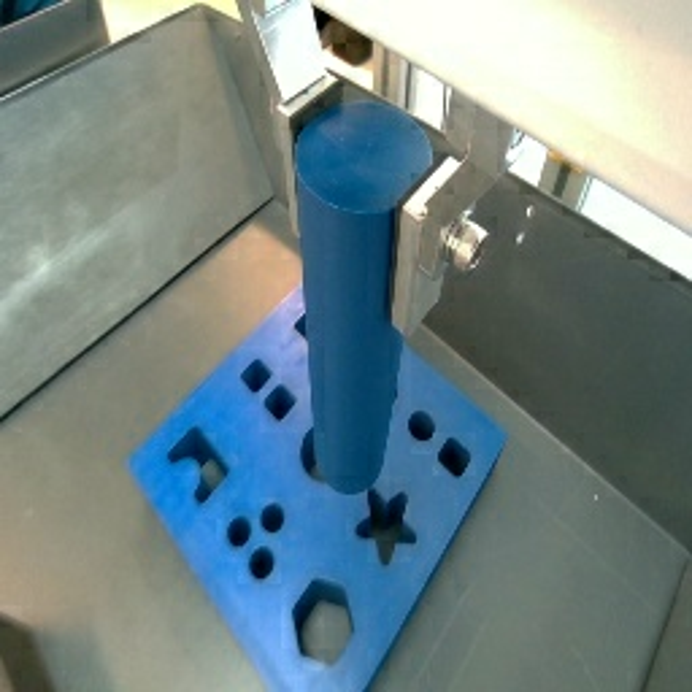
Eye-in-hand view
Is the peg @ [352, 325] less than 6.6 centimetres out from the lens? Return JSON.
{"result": false}

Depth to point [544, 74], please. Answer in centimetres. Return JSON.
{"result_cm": 7.3}

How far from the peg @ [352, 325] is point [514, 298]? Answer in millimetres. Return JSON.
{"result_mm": 286}

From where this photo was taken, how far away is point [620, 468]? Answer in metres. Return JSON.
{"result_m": 0.365}

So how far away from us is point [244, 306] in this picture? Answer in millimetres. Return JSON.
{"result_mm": 490}

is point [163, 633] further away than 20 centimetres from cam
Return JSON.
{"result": true}

